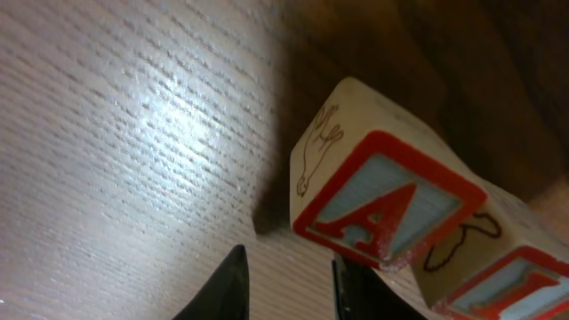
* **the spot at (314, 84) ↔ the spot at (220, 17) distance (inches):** 1.1
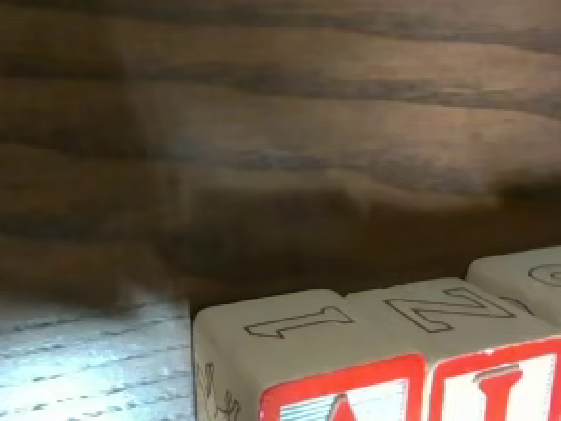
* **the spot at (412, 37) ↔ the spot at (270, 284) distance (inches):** 2.1
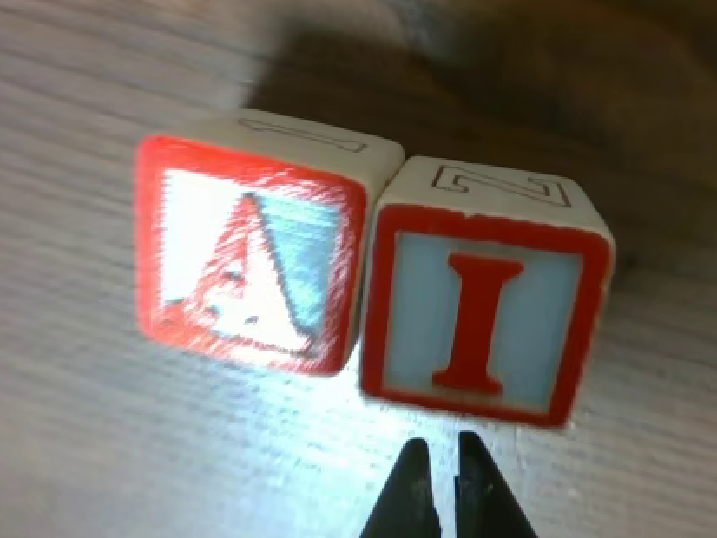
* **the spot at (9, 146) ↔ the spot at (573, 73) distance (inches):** 4.0
